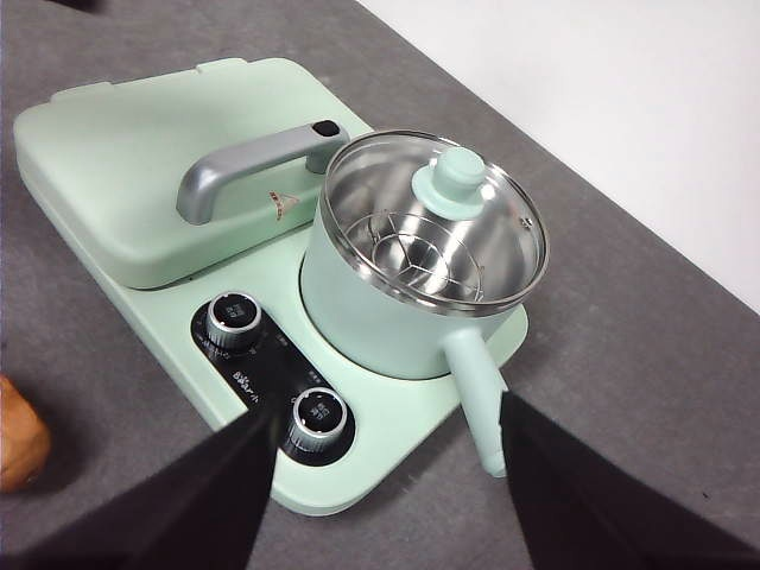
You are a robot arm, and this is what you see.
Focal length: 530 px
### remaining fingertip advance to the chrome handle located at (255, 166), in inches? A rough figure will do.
~10 inches

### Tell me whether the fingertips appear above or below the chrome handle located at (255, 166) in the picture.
below

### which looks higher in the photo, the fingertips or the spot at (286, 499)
the fingertips

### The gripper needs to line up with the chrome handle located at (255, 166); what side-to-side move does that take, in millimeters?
90 millimeters to the left

